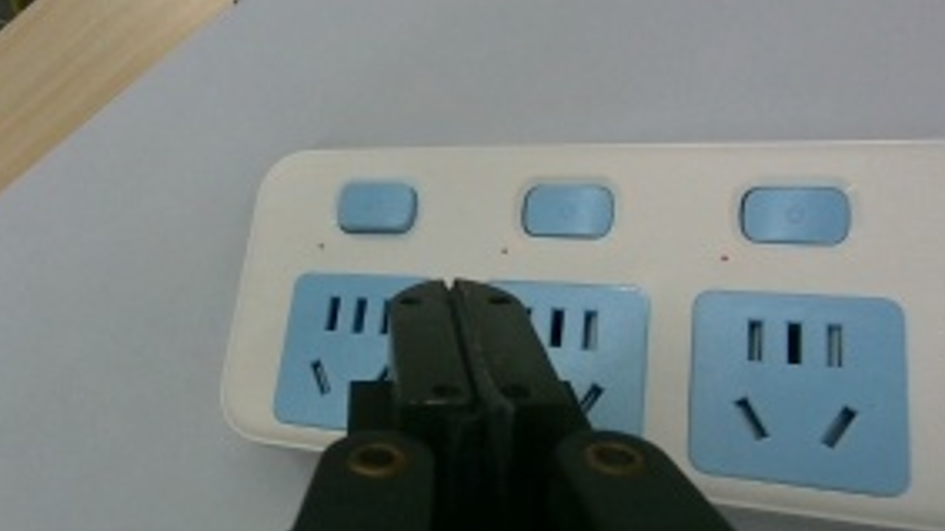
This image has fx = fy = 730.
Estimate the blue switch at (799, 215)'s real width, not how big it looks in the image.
0.010 m

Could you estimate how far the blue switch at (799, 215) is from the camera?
0.135 m

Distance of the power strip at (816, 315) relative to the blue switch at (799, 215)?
0.019 m

